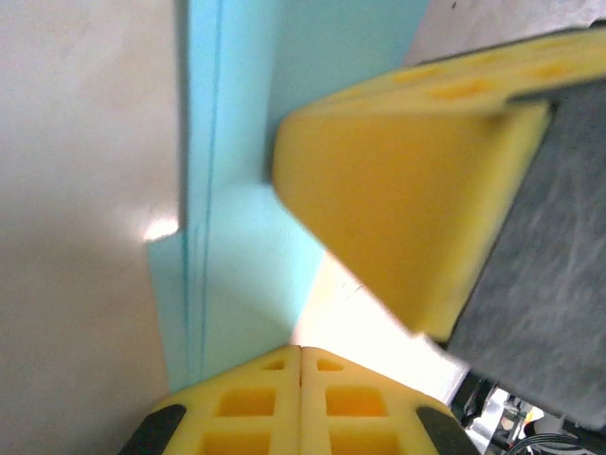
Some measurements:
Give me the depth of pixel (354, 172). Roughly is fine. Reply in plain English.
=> Approximately 5 centimetres.
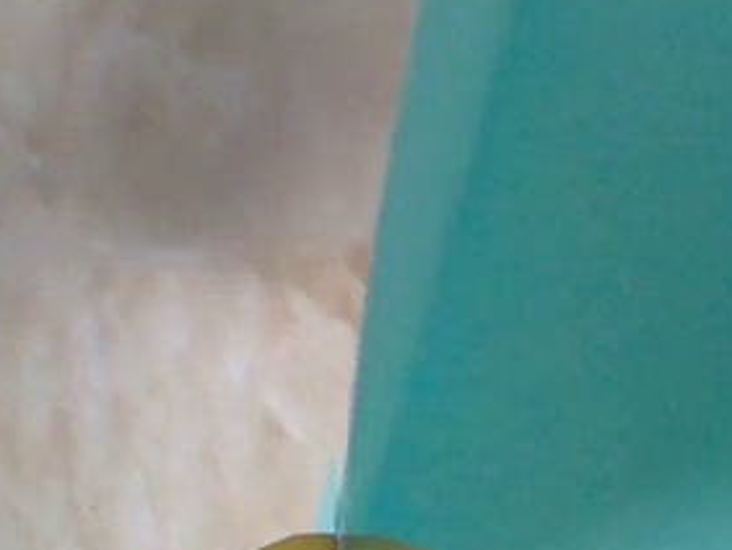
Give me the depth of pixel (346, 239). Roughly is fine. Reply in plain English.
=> Approximately 21 centimetres.
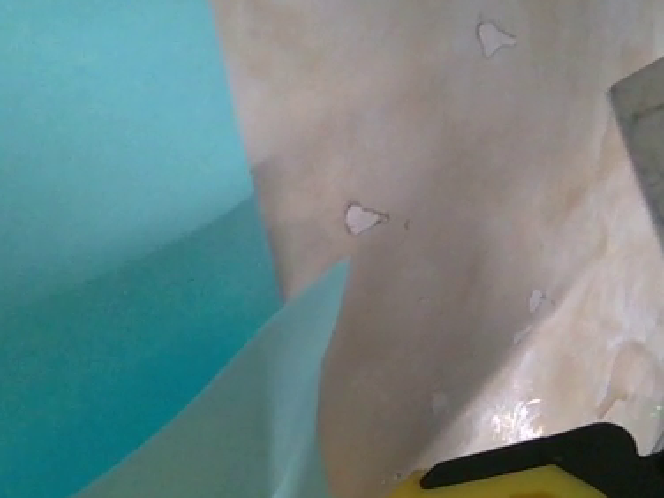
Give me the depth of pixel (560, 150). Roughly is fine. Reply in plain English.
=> Approximately 18 centimetres.
